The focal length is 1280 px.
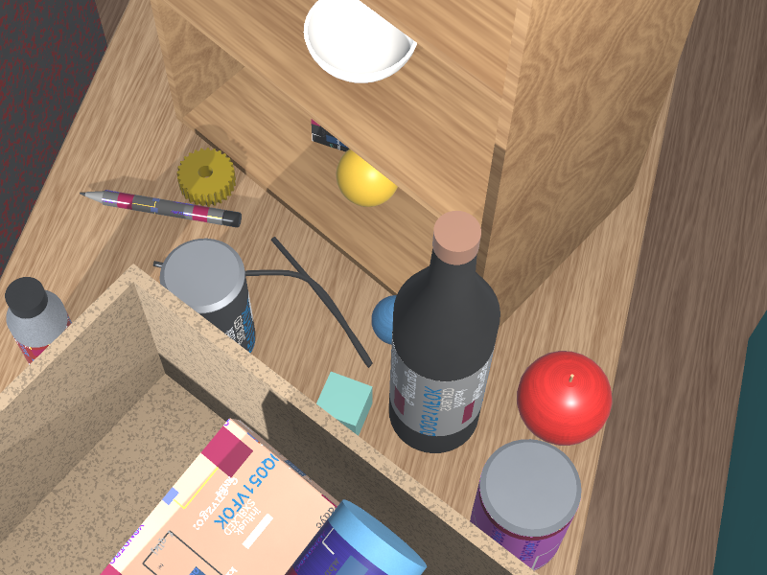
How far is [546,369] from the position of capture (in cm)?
101.9

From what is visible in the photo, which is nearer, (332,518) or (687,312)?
(332,518)

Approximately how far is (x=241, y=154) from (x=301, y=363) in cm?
21.5

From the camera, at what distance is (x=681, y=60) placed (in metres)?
2.318

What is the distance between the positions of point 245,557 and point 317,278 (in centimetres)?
32.8

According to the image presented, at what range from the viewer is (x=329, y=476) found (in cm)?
96.8

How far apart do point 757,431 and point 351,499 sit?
100.6 centimetres

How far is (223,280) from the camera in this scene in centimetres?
98.8

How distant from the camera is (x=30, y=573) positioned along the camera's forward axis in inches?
39.40

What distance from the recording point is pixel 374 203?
3.688 feet

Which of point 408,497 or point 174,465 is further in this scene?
point 174,465

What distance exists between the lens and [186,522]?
34.11 inches

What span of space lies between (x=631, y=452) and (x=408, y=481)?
3.837 feet

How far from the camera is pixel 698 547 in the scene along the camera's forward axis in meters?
1.902

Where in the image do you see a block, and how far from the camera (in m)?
(346,401), 1.035 m

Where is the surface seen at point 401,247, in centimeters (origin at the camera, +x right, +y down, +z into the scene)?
(1.6, -3.5, 113.3)

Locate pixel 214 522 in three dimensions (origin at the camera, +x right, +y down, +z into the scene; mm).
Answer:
(-115, 159, 866)

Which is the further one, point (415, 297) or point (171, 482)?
point (171, 482)

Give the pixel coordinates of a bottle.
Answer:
(443, 341)
